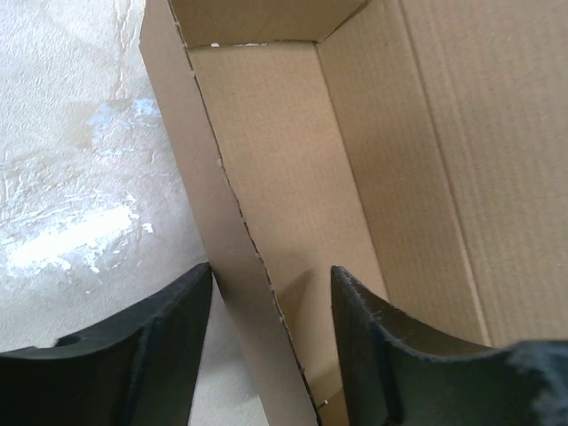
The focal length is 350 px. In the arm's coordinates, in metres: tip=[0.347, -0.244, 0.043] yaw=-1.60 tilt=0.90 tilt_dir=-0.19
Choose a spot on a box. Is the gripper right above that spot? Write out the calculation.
Box: at (382, 139)
Going straight down, the gripper lands at: (264, 268)
Gap right in the picture ≈ 0.053 m
Gap up in the picture ≈ 0.062 m
Picture right, in the arm's axes = (cos(yaw), sin(yaw)) = (cos(-1.60), sin(-1.60)) = (-0.029, -1.000)
Picture up, in the arm's axes = (-sin(yaw), cos(yaw)) = (1.000, -0.029)
Move = gap right * picture right + gap up * picture up = 0.053 * (-0.029, -1.000) + 0.062 * (1.000, -0.029) = (0.060, -0.055) m
Target = tip + move = (0.347, -0.244) + (0.060, -0.055) = (0.407, -0.299) m
Length of the move = sqrt(0.060^2 + (-0.055)^2) = 0.081 m
Lined up (within 0.02 m)? 0.081 >= 0.02, so no
